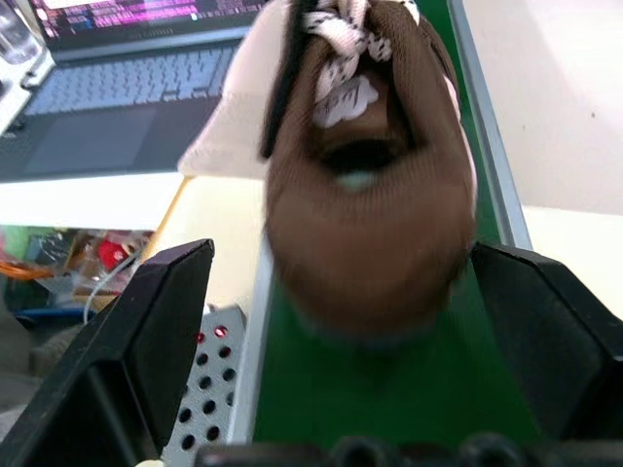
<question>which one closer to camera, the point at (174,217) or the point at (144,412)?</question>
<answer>The point at (144,412)</answer>
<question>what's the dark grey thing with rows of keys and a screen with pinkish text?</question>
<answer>a laptop</answer>
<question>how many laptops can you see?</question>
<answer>just one</answer>
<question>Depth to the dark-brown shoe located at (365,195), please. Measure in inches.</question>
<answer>3.6 inches</answer>
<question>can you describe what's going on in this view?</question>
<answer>a brown shoe with light, dark-speckled laces is hanging above a green strip with metal edges, with black gripper fingers on either side. an open laptop sits at the upper left, and below it there's a jumble of colorful odds and ends. a grey metal piece full of holes is next to the green strip.</answer>
